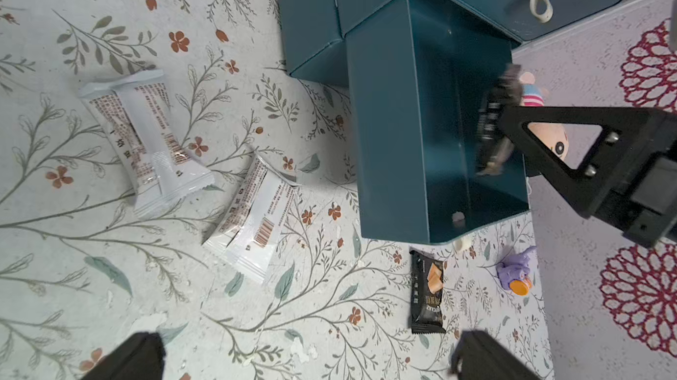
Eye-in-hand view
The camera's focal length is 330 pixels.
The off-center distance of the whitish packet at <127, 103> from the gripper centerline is 120 millimeters left.
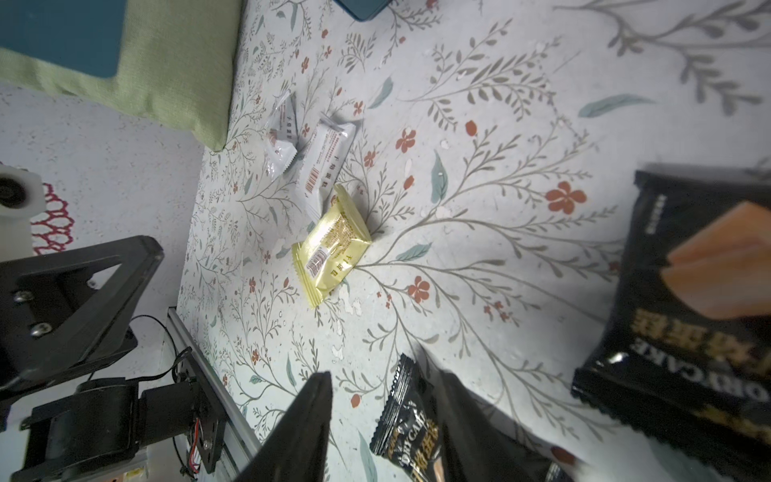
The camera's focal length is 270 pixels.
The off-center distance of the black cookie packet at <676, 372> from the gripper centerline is 89 millimeters right.
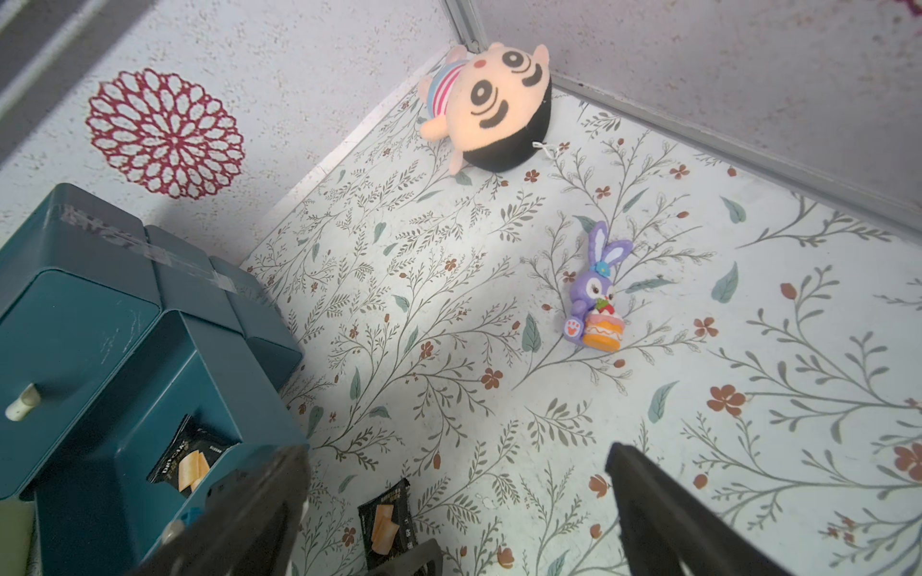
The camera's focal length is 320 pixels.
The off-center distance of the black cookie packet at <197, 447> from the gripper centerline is 229 millimeters left.
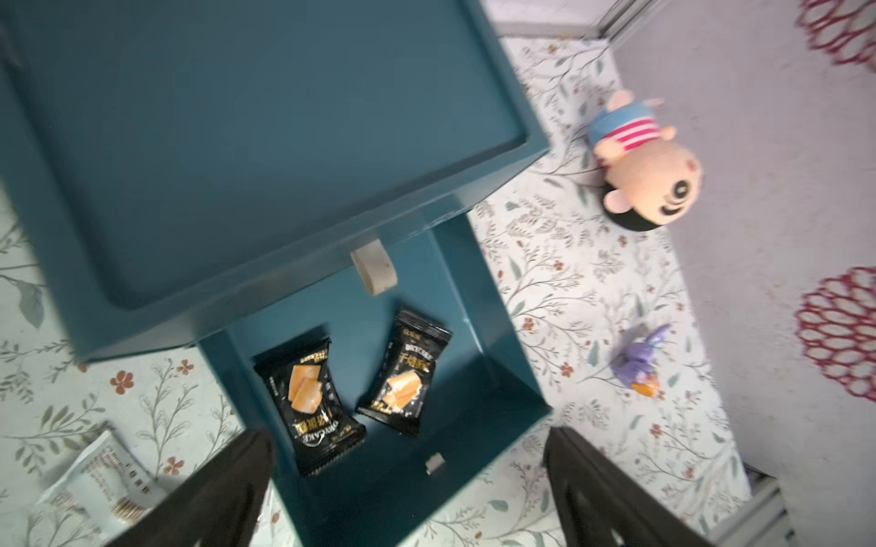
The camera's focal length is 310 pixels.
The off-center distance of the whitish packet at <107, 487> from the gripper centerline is 230 millimeters left.
